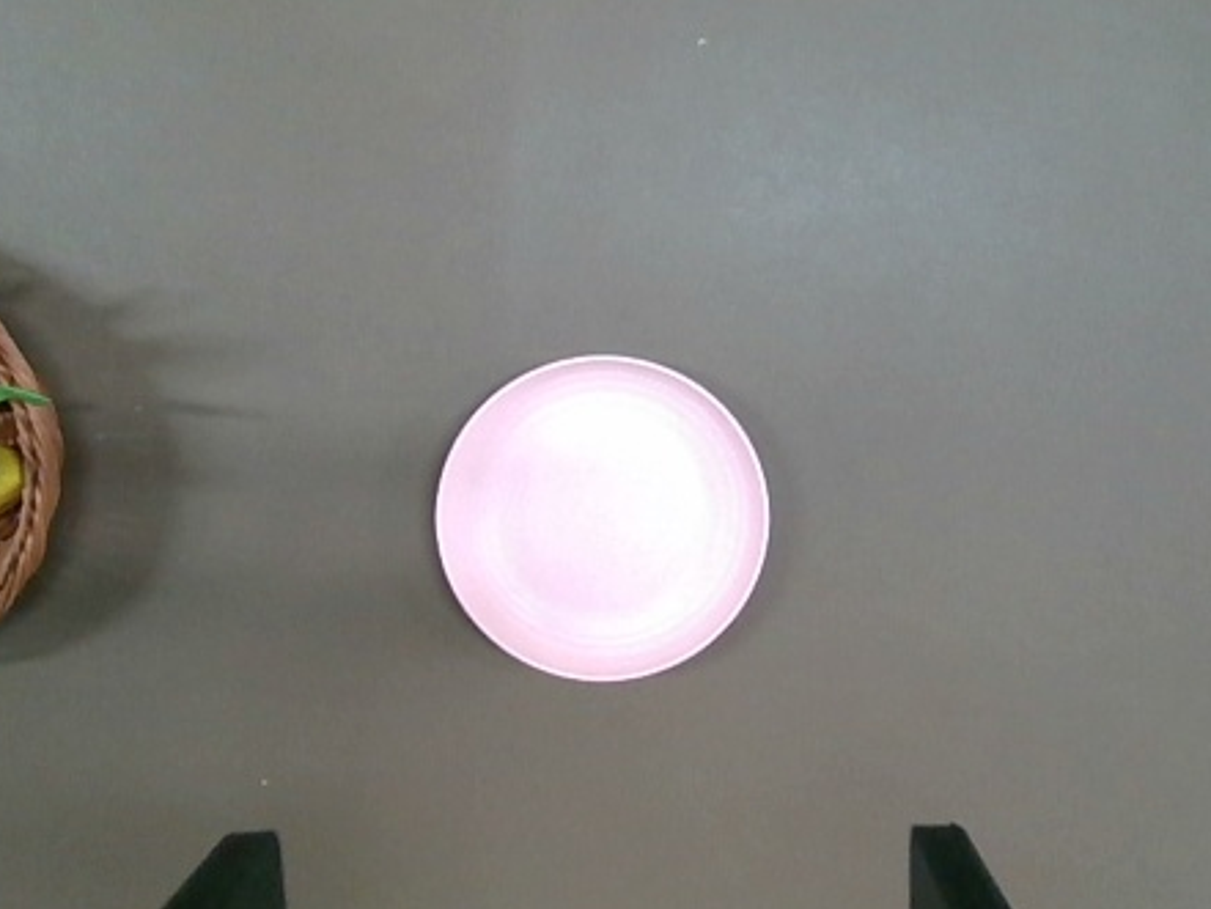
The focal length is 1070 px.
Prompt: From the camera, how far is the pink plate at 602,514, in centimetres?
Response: Roughly 64.5 centimetres

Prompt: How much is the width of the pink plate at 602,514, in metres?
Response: Roughly 0.196 metres

